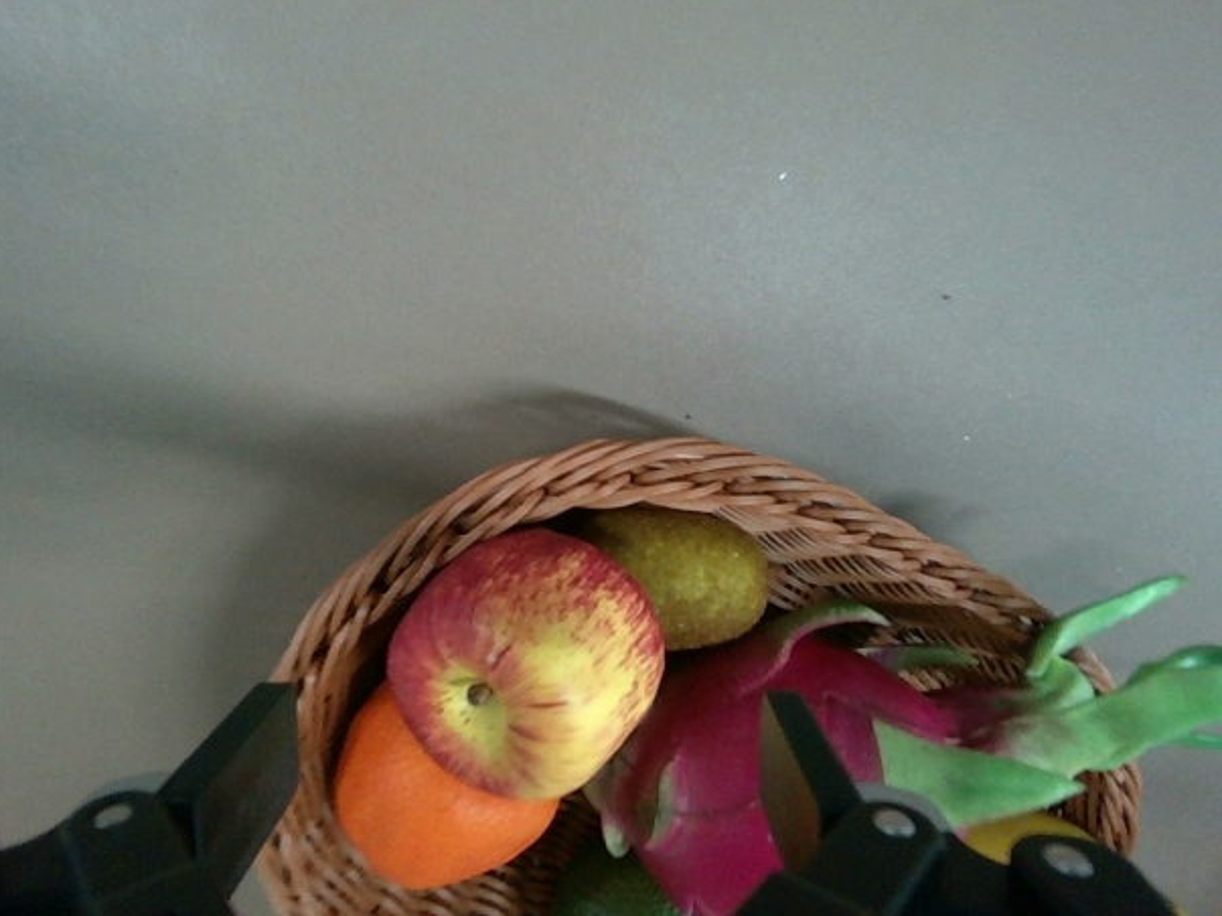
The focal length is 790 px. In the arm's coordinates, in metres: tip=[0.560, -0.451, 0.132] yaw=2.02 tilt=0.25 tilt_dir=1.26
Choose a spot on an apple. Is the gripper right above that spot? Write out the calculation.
Apple: pixel (525, 651)
Where the gripper would land: (516, 668)
Gap right in the picture ≈ 0.003 m
Gap up in the picture ≈ 0.004 m
Picture right, in the arm's axes = (cos(yaw), sin(yaw)) = (cos(2.02), sin(2.02)) = (-0.434, 0.901)
Picture up, in the arm's axes = (-sin(yaw), cos(yaw)) = (-0.901, -0.434)
Move = gap right × picture right + gap up × picture up = 0.003 × (-0.434, 0.901) + 0.004 × (-0.901, -0.434) = (-0.005, 0.001) m
Target = tip + move = (0.560, -0.451) + (-0.005, 0.001) = (0.555, -0.450) m
Distance to move = √((-0.005)² + 0.001²) = 0.005 m
Lined up (within 0.02 m)? 0.005 < 0.02, so yes
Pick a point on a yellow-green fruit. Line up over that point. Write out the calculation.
Yellow-green fruit: pixel (702, 570)
Where the gripper would land: (516, 668)
Gap right in the picture ≈ 0.062 m
Gap up in the picture ≈ 0.000 m
Picture right, in the arm's axes = (cos(yaw), sin(yaw)) = (cos(2.02), sin(2.02)) = (-0.434, 0.901)
Picture up, in the arm's axes = (-sin(yaw), cos(yaw)) = (-0.901, -0.434)
Move = gap right × picture right + gap up × picture up = 0.062 × (-0.434, 0.901) + 0.000 × (-0.901, -0.434) = (-0.027, 0.056) m
Target = tip + move = (0.560, -0.451) + (-0.027, 0.056) = (0.533, -0.395) m
Distance to move = √((-0.027)² + 0.056²) = 0.062 m
Lined up to begin with (within 0.02 m)? 0.062 ≥ 0.02, so no
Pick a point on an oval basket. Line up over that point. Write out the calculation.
Oval basket: pixel (827, 542)
Where the gripper would land: (516, 668)
Gap right in the picture ≈ 0.112 m
Gap up in the picture ≈ -0.001 m
Picture right, in the arm's axes = (cos(yaw), sin(yaw)) = (cos(2.02), sin(2.02)) = (-0.434, 0.901)
Picture up, in the arm's axes = (-sin(yaw), cos(yaw)) = (-0.901, -0.434)
Move = gap right × picture right + gap up × picture up = 0.112 × (-0.434, 0.901) + (-0.001) × (-0.901, -0.434) = (-0.048, 0.101) m
Target = tip + move = (0.560, -0.451) + (-0.048, 0.101) = (0.512, -0.350) m
Distance to move = √((-0.048)² + 0.101²) = 0.112 m
Lined up to begin with (within 0.02 m)? 0.112 ≥ 0.02, so no
